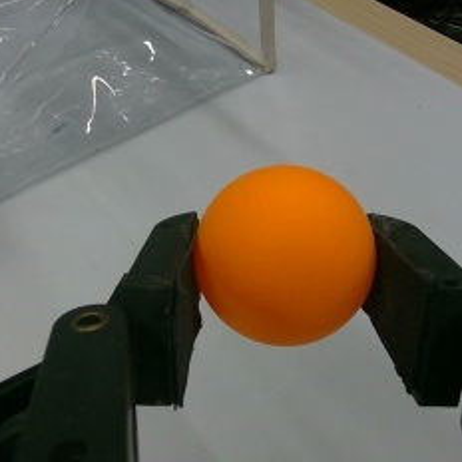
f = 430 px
Q: Width of the orange ball at pixel x=285, y=245 please. I need it in centimeters. Number only.
A: 3.6
Q: Give the depth of the orange ball at pixel x=285, y=245 relative to the camera. I need it in centimeters. Number only.
A: 7.6
